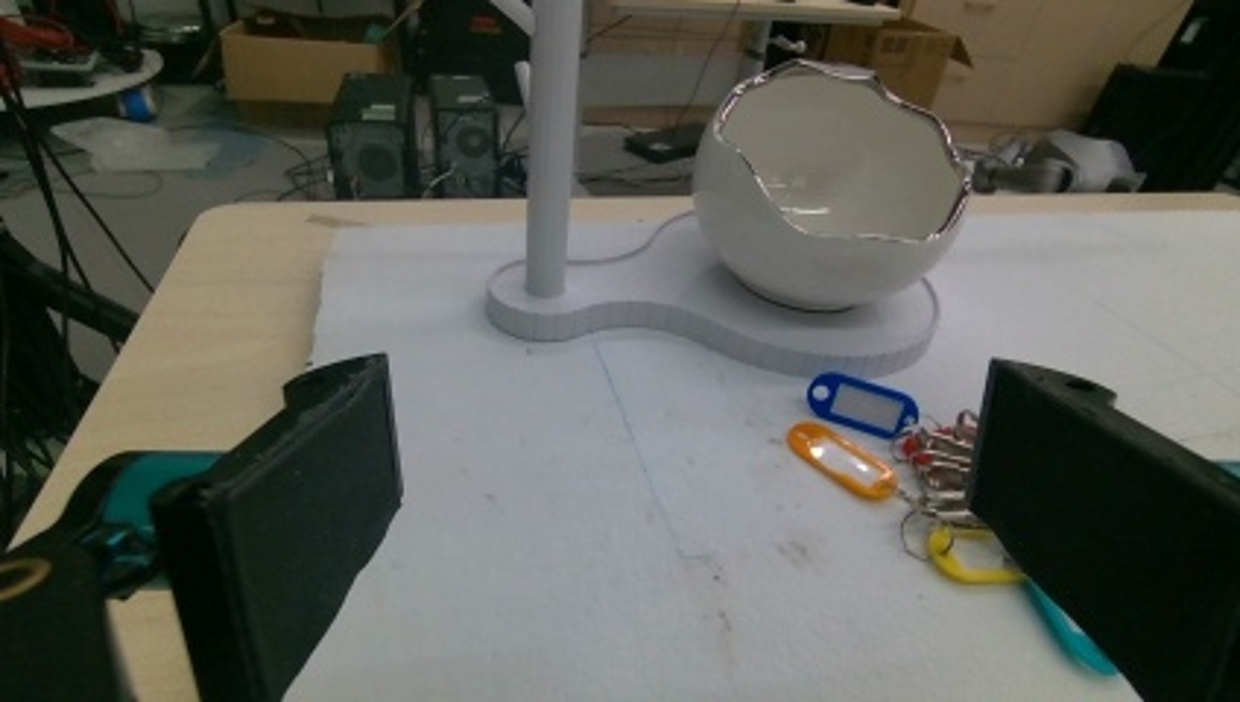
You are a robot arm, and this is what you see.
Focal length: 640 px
**will need to grip the white bowl, how wide is it
[inches]**
4.9

**What's the range from the camera to the white bowl (inches)?**
14.6

